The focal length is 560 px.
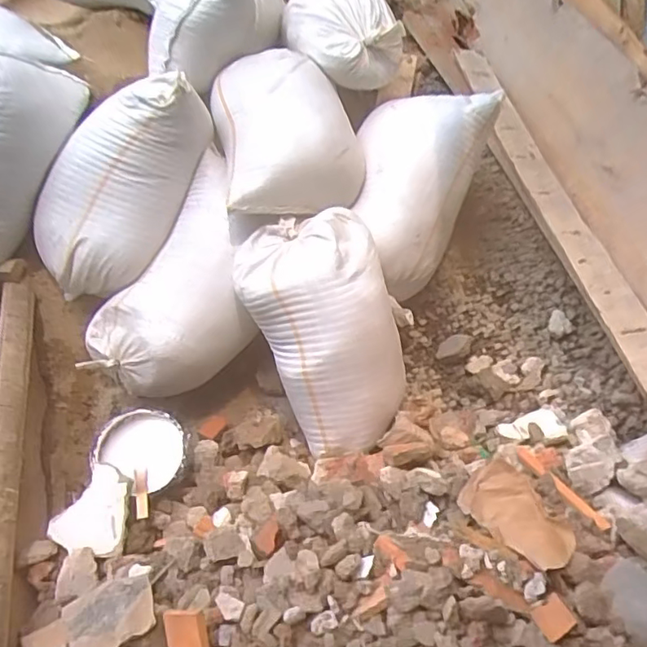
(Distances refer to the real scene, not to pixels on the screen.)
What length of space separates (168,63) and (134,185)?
350 millimetres

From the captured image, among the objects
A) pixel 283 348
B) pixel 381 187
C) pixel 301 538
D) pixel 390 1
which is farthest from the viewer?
pixel 390 1

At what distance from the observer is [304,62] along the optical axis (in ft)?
4.220

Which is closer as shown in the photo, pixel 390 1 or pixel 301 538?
pixel 301 538

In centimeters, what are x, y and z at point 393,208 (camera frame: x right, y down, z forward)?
(15.5, -25.6, 124.2)

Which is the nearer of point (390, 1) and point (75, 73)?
point (75, 73)

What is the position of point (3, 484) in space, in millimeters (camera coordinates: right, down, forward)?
(-574, 289, 1005)

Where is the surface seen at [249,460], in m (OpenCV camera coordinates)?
(-0.165, 0.307, 1.251)

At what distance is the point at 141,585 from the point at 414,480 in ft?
1.603

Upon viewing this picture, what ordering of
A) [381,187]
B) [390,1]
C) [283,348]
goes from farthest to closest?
[390,1]
[381,187]
[283,348]

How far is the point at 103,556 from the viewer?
1025 millimetres

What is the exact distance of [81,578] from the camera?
1001 millimetres

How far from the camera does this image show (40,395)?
4.134 ft

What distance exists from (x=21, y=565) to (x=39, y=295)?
0.579m

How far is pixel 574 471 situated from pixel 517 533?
0.919 feet

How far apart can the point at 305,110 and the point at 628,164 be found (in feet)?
2.420

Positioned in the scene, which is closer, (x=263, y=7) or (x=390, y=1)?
(x=263, y=7)

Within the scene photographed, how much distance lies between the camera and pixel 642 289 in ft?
4.029

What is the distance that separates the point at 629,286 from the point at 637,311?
7.3 centimetres

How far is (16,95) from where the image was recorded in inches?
43.18

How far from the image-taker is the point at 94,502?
1039 millimetres

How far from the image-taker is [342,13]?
4.334 ft

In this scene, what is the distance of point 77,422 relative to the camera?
4.286 feet
